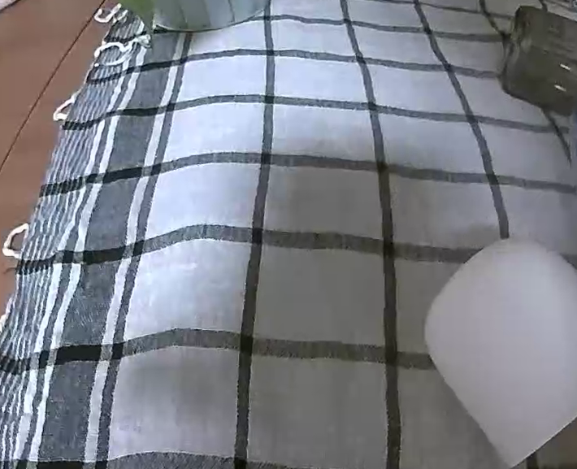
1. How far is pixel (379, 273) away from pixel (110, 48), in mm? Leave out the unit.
278
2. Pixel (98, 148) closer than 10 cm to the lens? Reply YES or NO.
NO.
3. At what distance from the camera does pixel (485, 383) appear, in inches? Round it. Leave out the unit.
6
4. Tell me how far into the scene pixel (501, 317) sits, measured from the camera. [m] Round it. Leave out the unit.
0.15
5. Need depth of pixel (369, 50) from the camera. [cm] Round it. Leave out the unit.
33
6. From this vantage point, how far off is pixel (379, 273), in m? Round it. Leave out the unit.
0.22
